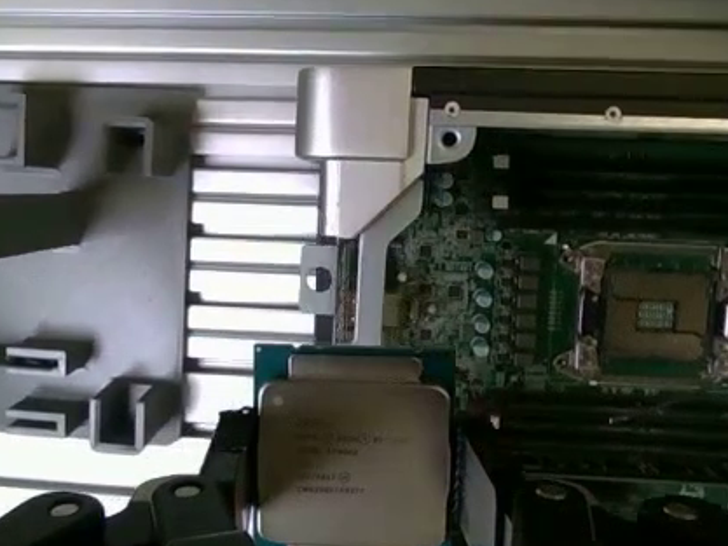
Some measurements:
Depth estimate for the socket at x=655, y=313, please.
Answer: That's 375 millimetres.
Depth estimate for the cpu at x=353, y=452, please.
Answer: That's 138 millimetres.
Depth estimate for point x=215, y=203, please.
Answer: That's 385 millimetres.
Depth estimate for point x=254, y=75, please.
Answer: That's 376 millimetres.
